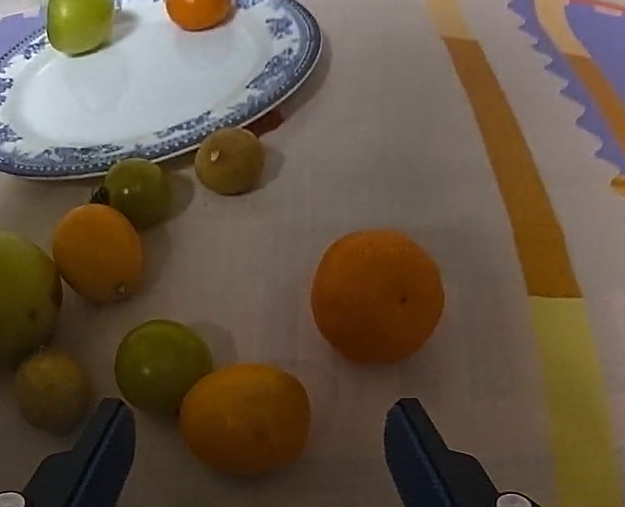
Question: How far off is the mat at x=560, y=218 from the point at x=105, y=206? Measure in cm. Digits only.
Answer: 18.5

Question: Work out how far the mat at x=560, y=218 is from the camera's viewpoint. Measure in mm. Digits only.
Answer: 197

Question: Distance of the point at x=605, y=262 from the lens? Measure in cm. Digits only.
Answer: 18.3

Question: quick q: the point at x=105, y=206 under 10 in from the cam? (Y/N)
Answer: Y.

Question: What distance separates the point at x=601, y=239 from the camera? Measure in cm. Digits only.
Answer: 19.0

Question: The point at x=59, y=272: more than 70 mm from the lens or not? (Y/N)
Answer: Y.

